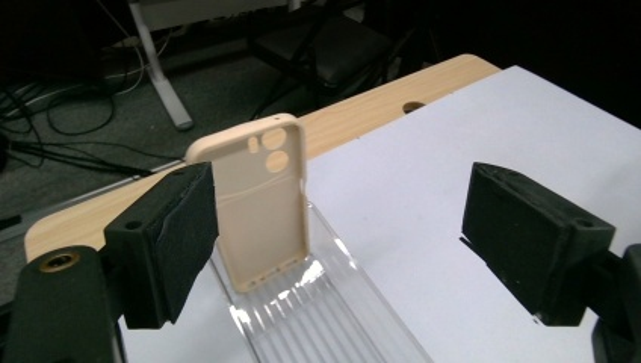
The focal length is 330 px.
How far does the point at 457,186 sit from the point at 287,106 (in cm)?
115.4

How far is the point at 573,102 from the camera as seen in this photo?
1.806 feet

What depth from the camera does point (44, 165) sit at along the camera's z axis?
121.2cm

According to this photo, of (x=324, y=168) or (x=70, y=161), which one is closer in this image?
(x=324, y=168)

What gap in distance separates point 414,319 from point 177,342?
21.3 centimetres

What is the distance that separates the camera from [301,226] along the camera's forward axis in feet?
1.00

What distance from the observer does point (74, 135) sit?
1.31m

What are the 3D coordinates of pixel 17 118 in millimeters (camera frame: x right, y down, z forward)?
(-1251, -260, 1345)

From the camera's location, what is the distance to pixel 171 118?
4.479ft

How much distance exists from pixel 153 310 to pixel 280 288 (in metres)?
0.26

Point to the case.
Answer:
(265, 210)

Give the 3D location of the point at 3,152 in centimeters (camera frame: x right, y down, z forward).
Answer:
(-118.8, -11.2, 122.3)

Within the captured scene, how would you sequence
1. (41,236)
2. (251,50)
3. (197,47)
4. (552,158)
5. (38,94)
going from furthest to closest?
1. (197,47)
2. (38,94)
3. (251,50)
4. (552,158)
5. (41,236)

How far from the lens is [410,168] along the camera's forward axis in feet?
1.41

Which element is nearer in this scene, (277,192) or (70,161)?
(277,192)

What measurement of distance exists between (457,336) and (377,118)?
12.98 inches

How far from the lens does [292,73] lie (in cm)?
96.9

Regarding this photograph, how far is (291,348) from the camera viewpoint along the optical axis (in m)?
0.28
